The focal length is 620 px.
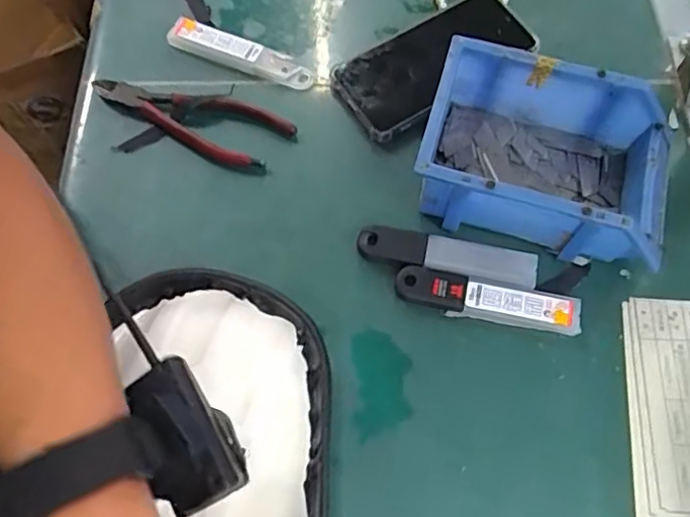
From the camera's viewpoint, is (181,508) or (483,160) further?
(483,160)

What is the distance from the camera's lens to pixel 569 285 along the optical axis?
0.44 meters

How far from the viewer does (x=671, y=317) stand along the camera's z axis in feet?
1.41

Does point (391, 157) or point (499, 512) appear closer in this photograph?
point (499, 512)

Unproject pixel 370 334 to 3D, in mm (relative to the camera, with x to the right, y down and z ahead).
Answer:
(19, 53, 434)

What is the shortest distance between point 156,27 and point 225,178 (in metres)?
0.17

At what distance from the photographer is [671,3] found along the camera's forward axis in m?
0.58

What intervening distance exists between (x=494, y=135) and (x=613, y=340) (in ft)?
0.58

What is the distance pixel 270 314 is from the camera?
0.39 m

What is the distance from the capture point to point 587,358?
42.4 cm

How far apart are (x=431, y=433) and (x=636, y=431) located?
0.14 metres

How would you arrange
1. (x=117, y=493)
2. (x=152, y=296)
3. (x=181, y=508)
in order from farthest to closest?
(x=152, y=296)
(x=181, y=508)
(x=117, y=493)

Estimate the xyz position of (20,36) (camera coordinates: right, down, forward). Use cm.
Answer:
(-36.5, -25.2, 70.9)

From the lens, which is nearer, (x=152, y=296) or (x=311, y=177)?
(x=152, y=296)

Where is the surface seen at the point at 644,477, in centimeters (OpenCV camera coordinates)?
(19.4, 14.1, 39.3)

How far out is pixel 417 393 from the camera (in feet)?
1.38

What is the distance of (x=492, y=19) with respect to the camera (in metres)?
0.52

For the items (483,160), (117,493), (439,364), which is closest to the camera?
(117,493)

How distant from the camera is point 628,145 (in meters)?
0.47

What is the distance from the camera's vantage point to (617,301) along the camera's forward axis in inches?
17.31

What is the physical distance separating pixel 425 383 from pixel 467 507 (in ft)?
0.27

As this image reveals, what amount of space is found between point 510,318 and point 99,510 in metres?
0.28

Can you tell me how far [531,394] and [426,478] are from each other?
0.296 feet
